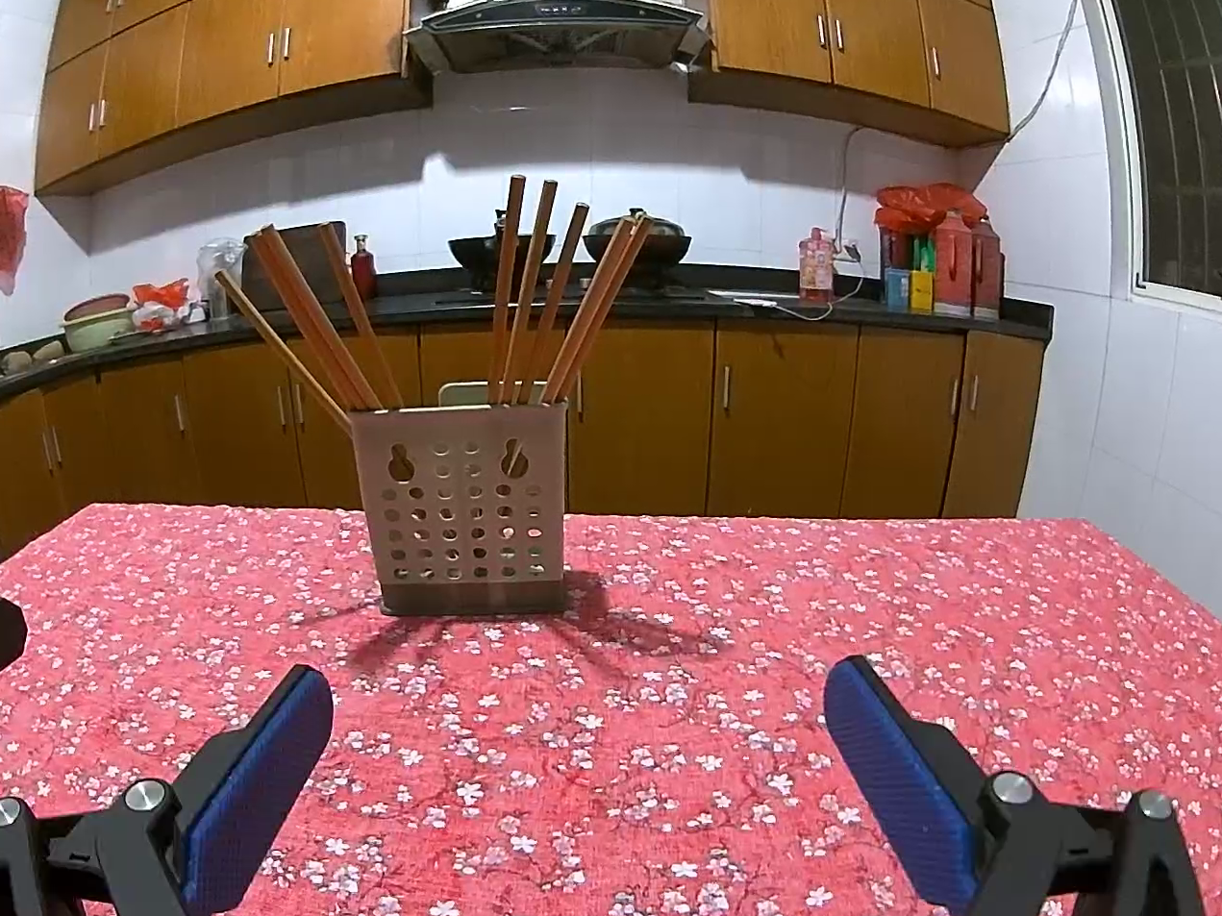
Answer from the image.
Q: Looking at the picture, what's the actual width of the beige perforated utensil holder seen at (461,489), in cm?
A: 12.8 centimetres
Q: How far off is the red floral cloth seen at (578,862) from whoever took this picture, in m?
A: 0.215 metres
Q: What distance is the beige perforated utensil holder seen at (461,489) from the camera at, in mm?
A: 364 millimetres
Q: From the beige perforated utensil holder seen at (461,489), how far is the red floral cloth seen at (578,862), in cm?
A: 22.9 centimetres
